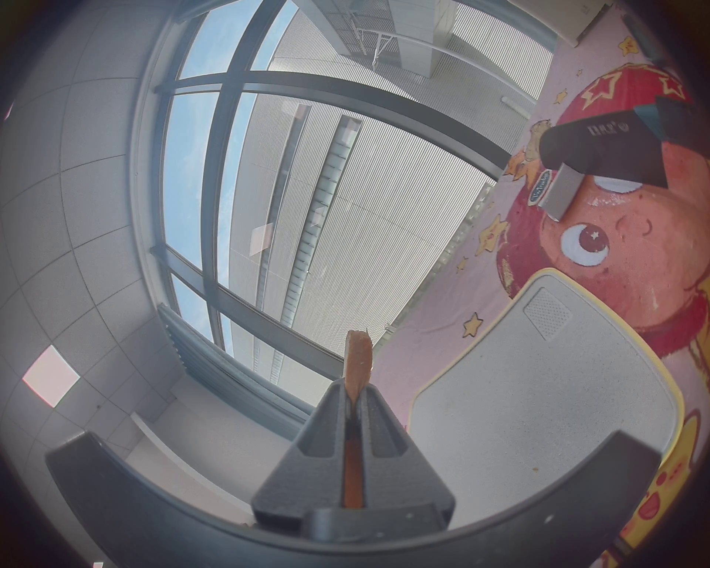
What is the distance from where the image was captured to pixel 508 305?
18.0 cm

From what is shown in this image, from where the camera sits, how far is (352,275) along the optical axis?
102.4cm

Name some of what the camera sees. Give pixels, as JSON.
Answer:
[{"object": "bread", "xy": [358, 361]}, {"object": "knife", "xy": [602, 144]}]

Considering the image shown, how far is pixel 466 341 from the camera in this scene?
228 millimetres

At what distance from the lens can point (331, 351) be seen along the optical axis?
136.0 cm

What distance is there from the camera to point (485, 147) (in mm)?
481

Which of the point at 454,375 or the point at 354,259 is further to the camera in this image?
the point at 354,259

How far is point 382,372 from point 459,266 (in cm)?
34.2

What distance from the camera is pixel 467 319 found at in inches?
9.96

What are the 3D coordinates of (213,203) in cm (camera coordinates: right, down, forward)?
(-86.4, -48.6, 96.7)

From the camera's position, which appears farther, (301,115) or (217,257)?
(217,257)

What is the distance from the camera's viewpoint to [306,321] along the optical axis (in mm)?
1298

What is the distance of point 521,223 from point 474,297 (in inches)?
5.09

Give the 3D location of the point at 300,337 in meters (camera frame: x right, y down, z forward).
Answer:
(-0.391, 0.391, 1.324)

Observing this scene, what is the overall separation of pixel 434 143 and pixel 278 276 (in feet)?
3.577

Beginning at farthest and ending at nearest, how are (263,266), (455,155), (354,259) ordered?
(263,266) → (354,259) → (455,155)

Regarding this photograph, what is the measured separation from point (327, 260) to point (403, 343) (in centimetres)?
67.2

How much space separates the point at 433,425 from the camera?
189mm
